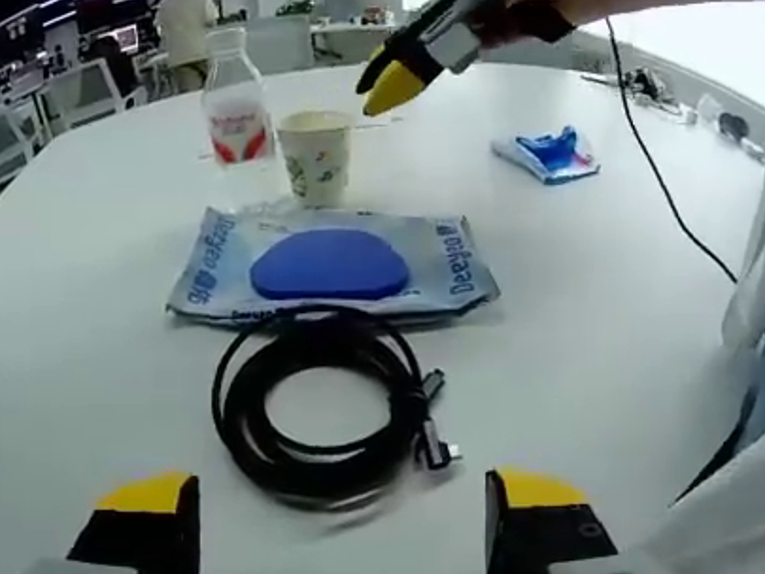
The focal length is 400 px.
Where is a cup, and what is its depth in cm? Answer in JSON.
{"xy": [316, 136], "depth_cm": 31.0}
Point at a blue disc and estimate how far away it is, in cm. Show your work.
Pixel: (337, 263)
Endpoints: (254, 264), (407, 264)
Apparent size = 407 - 254 = 153 px
Actual size ~ 11.0 cm
Distance = focal length * actual size / apparent size = 400 * 11.0 / 153 = 28.8 cm
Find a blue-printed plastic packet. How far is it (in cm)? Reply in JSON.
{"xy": [450, 282], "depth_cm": 25.9}
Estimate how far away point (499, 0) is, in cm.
19.5
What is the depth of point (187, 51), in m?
2.19
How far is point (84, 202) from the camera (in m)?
0.45
